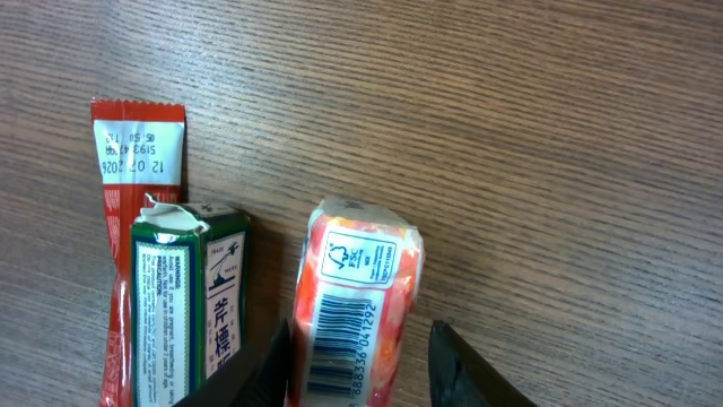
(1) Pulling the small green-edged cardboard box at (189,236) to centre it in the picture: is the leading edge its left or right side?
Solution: right
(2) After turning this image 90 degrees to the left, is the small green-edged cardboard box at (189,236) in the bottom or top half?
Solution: bottom
